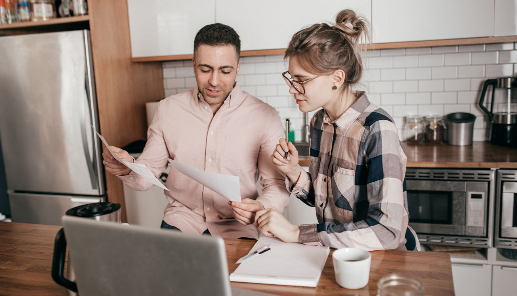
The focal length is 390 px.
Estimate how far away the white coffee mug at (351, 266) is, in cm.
94.0
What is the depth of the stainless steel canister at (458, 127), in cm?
270.7
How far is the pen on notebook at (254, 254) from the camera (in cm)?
114.6
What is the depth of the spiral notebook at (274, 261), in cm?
106.6
